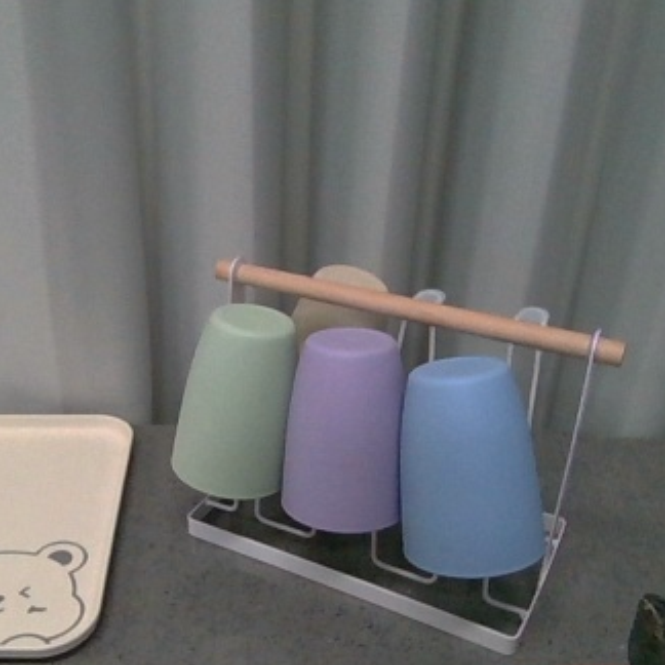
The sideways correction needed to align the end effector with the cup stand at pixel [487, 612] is 158 mm to the right.
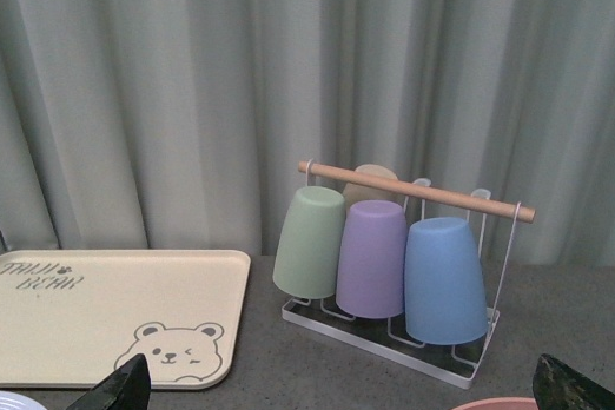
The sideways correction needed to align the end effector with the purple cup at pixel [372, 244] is 67 mm to the right.
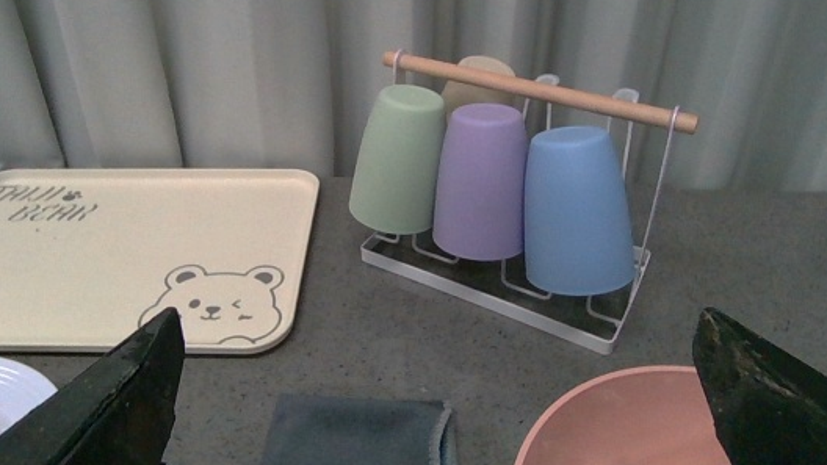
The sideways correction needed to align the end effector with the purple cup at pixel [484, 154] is 70 mm to the right.
